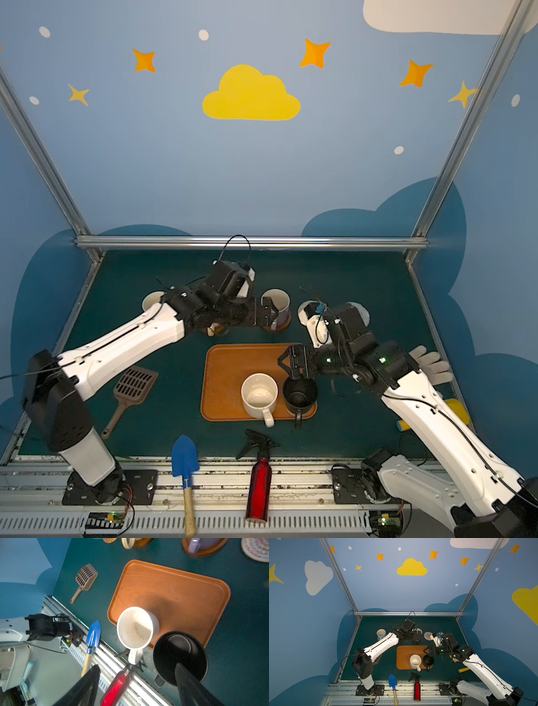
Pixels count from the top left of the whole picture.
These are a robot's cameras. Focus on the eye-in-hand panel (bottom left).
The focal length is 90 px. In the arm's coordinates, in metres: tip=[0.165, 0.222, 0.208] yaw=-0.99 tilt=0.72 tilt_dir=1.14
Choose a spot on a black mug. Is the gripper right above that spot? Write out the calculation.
Black mug: at (180, 654)
Spot straight below the gripper: (156, 649)
Offset right in the image ≈ 0.043 m
Offset up in the image ≈ -0.024 m
Image right, in the arm's axes = (cos(yaw), sin(yaw)) = (cos(-0.99), sin(-0.99)) = (0.549, -0.836)
Image up, in the arm's axes = (-sin(yaw), cos(yaw)) = (0.836, 0.549)
Move = offset right × image right + offset up × image up = 0.043 × (0.549, -0.836) + (-0.024) × (0.836, 0.549) = (0.004, -0.049) m
Target = tip + move = (0.165, 0.222) + (0.004, -0.049) = (0.169, 0.173) m
Length of the move = √(0.004² + (-0.049)²) = 0.049 m
Lined up (within 0.02 m)? 0.049 ≥ 0.02, so no
